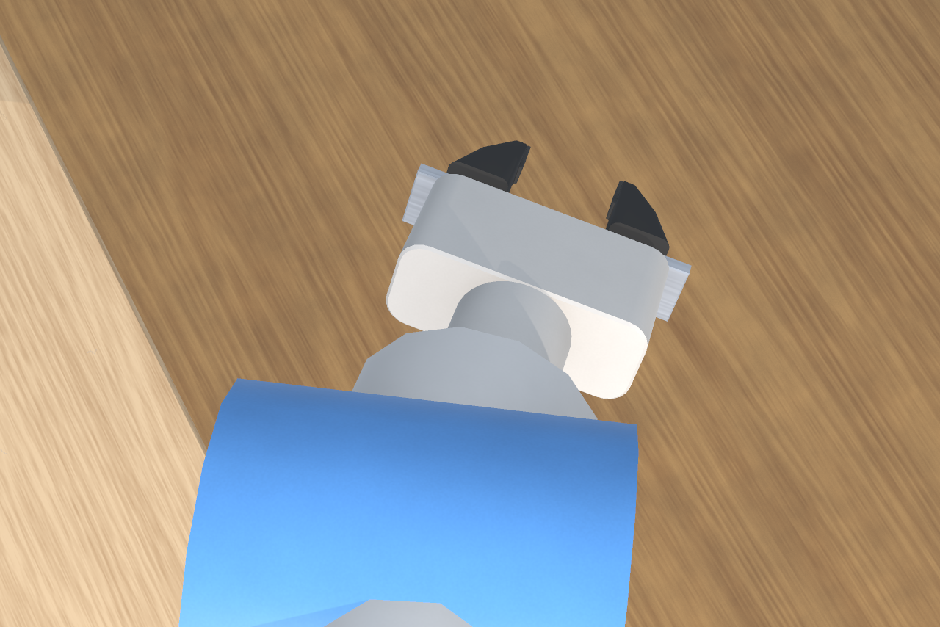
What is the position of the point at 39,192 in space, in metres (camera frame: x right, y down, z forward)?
(-0.195, -0.055, 0.843)

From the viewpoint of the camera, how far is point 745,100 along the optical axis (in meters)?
1.777

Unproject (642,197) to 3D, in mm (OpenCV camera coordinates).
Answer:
(64, -43, 693)

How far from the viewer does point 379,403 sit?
0.530 meters

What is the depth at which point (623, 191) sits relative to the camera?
694 mm

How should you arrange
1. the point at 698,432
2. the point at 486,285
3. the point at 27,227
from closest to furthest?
the point at 486,285 < the point at 27,227 < the point at 698,432

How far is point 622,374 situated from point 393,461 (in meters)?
0.153

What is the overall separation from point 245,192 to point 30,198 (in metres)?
0.893

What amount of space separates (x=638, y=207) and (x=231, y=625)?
25.9cm

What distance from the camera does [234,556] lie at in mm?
488

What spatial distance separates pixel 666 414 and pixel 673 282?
0.991 m

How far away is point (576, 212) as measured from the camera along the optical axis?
1.727 metres

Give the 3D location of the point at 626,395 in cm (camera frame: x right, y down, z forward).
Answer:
(13.9, 7.3, 165.4)

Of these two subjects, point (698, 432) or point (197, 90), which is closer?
point (698, 432)

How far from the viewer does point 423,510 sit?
1.619 feet

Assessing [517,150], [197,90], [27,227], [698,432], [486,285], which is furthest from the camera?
[197,90]

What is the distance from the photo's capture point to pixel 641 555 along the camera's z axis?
1595mm

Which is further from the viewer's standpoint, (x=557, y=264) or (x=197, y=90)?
(x=197, y=90)

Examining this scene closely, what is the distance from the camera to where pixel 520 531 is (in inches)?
19.34

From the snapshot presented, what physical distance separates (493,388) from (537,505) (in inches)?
2.44

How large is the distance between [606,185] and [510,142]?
41.14 inches

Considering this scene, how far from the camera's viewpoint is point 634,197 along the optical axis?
690 mm

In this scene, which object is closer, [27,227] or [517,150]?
[517,150]
